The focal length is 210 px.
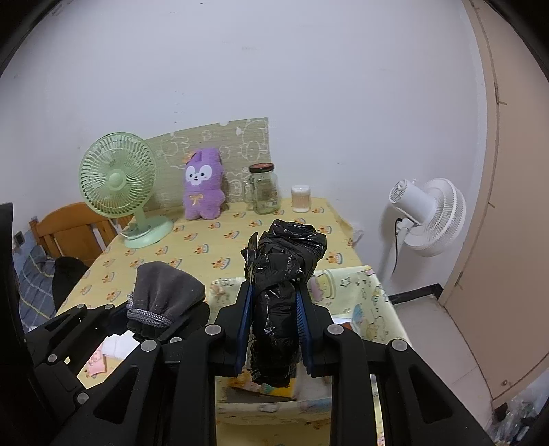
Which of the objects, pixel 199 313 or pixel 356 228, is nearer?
pixel 199 313

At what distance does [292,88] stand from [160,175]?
536 mm

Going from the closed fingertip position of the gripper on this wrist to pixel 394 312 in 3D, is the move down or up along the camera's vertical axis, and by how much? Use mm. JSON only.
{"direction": "down", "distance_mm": 40}

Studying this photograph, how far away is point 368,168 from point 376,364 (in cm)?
74.9

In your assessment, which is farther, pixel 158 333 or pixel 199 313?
pixel 199 313

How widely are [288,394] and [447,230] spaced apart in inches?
24.27

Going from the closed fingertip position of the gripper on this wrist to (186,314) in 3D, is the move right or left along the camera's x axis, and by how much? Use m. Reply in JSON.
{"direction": "left", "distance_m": 0.055}

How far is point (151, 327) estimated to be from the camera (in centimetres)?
10.3

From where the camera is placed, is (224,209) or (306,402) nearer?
(306,402)

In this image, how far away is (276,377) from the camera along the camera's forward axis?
9.9cm

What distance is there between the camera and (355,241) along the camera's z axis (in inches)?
32.92

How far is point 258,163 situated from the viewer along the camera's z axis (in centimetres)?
61.5

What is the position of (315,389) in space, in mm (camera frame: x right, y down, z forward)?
(47, 169, 186)

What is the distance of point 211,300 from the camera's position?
0.717 feet

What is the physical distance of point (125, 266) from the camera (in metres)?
0.445

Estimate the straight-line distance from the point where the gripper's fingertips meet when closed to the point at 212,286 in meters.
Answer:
0.129

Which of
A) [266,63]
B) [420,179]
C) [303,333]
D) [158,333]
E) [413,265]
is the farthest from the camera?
[413,265]

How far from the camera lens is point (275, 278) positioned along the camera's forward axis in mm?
107

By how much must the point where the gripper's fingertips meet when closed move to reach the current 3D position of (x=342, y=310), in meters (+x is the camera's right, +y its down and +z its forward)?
(0.096, 0.068, 0.143)

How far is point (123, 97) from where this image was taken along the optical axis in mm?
486

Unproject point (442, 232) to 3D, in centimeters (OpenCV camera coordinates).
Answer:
(51.0, -1.3, 49.0)

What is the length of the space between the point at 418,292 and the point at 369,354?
1.394 m

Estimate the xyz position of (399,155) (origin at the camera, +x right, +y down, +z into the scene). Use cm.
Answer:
(47.4, -30.4, 64.7)

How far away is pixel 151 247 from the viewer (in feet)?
1.693

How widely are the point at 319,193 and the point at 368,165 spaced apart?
208 millimetres

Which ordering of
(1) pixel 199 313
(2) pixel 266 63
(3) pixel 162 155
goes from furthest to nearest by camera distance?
(3) pixel 162 155 → (2) pixel 266 63 → (1) pixel 199 313

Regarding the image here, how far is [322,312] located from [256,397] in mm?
171
